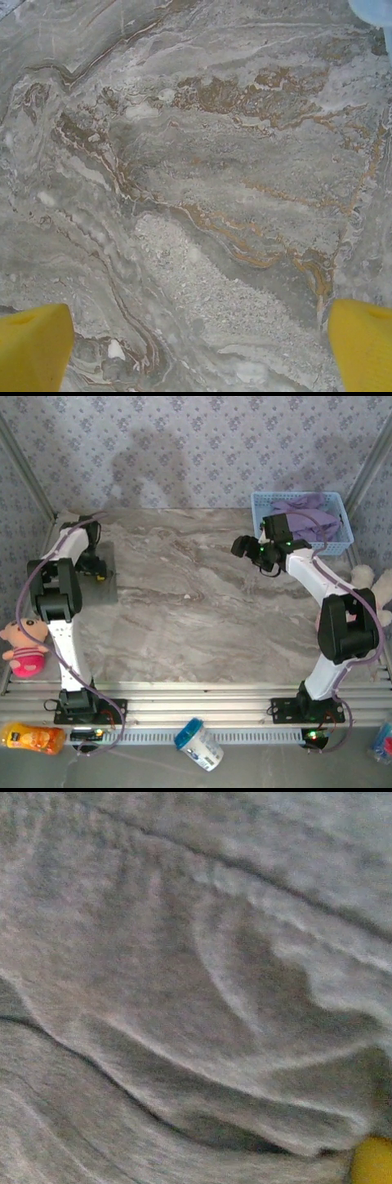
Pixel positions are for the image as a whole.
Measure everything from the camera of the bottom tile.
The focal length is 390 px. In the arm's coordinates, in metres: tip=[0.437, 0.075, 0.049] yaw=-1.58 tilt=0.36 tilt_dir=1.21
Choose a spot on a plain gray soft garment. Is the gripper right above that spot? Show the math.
Plain gray soft garment: pixel (142, 993)
Going straight down, the gripper lands at: (179, 1143)
Offset right in the picture: about -0.009 m
Offset up in the picture: about 0.038 m
Picture right, in the arm's axes = (cos(yaw), sin(yaw)) = (cos(-1.58), sin(-1.58)) = (-0.009, -1.000)
Picture up, in the arm's axes = (-sin(yaw), cos(yaw)) = (1.000, -0.009)
Move = offset right * picture right + offset up * picture up = -0.009 * (-0.009, -1.000) + 0.038 * (1.000, -0.009) = (0.038, 0.009) m
Target = tip + move = (0.437, 0.075) + (0.038, 0.009) = (0.475, 0.084) m
Distance to move = sqrt(0.038^2 + 0.009^2) = 0.039 m
Lined up (within 0.02 m)? 0.039 >= 0.02, so no
